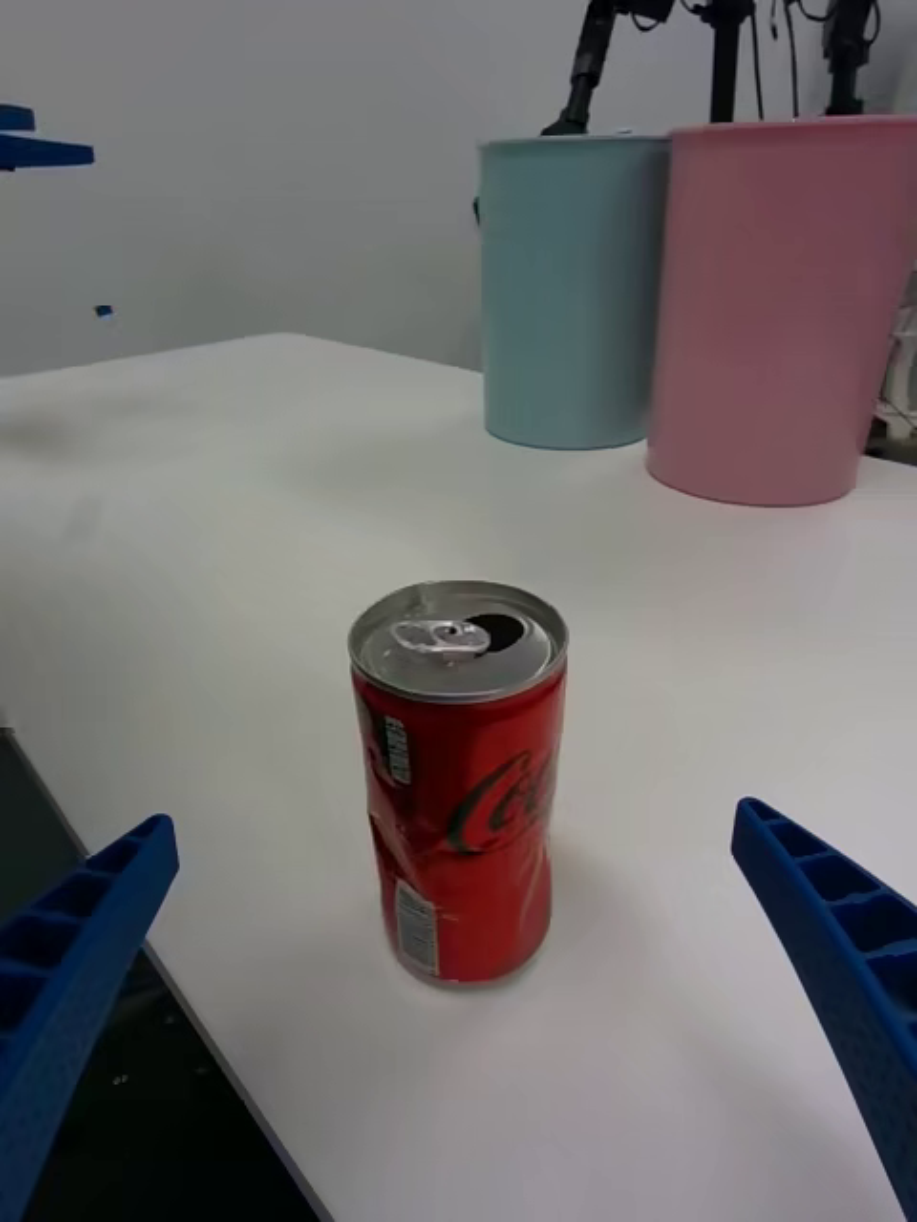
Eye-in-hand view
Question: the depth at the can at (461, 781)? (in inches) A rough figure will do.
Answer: Approximately 7 in

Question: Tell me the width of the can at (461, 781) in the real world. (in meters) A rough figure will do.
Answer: Approximately 0.05 m

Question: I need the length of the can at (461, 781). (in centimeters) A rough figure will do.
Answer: Approximately 11 cm

